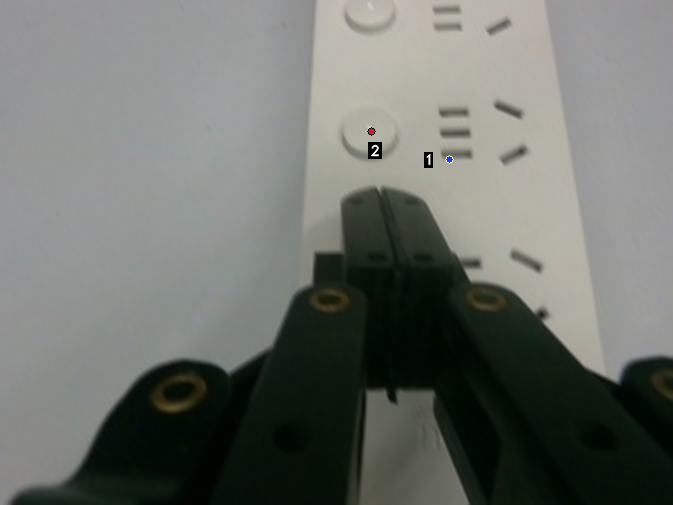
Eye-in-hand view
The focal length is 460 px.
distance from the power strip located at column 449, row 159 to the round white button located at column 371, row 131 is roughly 2.2 cm
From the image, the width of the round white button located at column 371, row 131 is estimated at 1.5 cm.
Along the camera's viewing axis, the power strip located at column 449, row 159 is 12.2 cm out.
